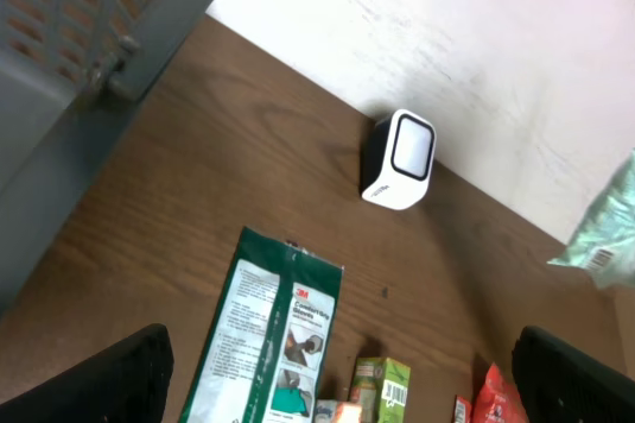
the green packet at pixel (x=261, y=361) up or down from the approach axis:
Down.
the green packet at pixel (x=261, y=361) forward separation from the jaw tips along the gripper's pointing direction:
21.1 cm.
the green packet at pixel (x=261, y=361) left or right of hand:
Left.
